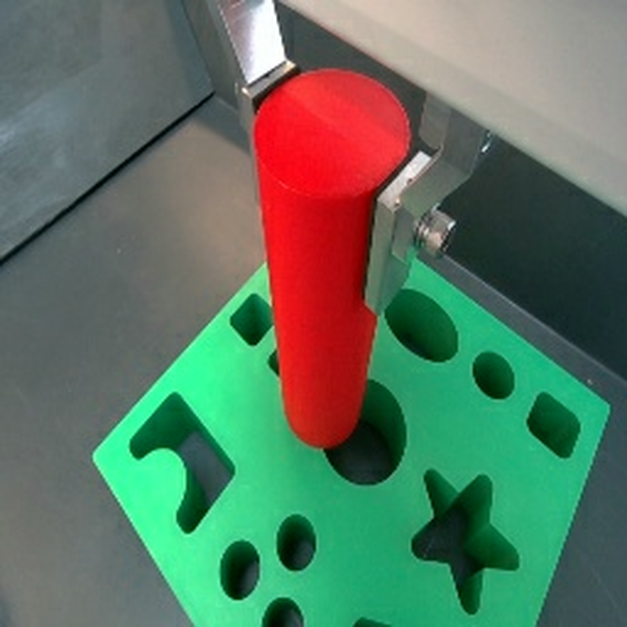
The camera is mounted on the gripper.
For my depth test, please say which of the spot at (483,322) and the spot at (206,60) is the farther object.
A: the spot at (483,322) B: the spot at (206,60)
B
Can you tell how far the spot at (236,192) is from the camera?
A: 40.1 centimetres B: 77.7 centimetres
A
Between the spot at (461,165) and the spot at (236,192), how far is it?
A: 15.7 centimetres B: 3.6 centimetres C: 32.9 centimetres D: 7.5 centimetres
C
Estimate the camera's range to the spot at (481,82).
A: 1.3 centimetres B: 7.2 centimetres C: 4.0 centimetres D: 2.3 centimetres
B
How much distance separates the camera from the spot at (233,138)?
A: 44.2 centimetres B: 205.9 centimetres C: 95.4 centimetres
A
